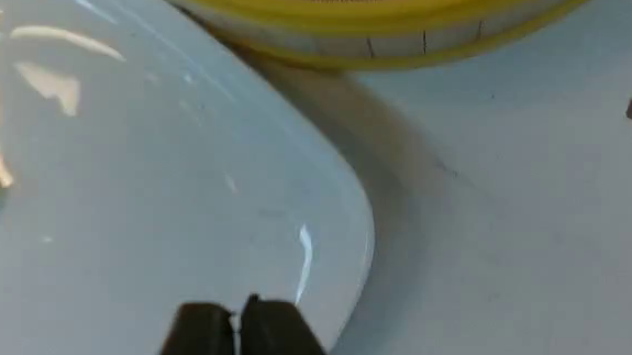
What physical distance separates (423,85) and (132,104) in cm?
10.7

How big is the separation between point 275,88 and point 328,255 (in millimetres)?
67

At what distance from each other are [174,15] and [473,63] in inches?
4.27

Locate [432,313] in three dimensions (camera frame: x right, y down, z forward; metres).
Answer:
(0.040, 0.047, 0.357)

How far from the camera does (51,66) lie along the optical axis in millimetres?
373

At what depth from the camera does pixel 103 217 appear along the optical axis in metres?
0.37

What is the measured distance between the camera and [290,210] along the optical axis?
355mm

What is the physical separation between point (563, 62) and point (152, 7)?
0.484ft

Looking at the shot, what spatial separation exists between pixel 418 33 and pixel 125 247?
0.434 feet

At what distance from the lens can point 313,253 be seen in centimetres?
34.9

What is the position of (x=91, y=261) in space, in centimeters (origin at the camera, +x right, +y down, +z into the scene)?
(-8.3, 3.1, 36.6)

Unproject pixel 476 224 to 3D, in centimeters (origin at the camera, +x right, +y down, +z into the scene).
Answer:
(5.5, 1.6, 35.8)

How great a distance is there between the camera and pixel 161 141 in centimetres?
36.6

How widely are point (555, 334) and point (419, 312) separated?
0.147 feet

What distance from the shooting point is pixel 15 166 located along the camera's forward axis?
0.37 m

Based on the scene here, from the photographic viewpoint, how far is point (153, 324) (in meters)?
0.36

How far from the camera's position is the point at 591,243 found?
0.35 meters

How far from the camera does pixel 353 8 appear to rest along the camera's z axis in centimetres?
29.5
